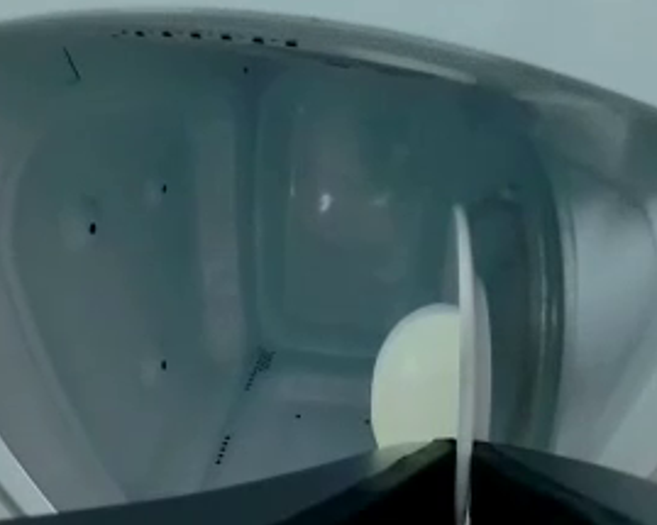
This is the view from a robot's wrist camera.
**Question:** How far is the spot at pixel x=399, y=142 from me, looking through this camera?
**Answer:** about 292 mm

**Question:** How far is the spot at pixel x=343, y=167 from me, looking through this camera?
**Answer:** about 314 mm

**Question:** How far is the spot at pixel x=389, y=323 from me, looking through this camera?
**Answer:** about 373 mm

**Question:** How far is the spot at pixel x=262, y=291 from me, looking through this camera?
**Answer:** about 370 mm

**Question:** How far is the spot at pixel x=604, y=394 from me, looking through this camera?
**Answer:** about 90 mm

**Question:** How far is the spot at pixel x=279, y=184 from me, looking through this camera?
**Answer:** about 327 mm

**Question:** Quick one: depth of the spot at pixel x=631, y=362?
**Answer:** about 80 mm

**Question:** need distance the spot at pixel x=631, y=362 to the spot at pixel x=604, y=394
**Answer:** about 17 mm

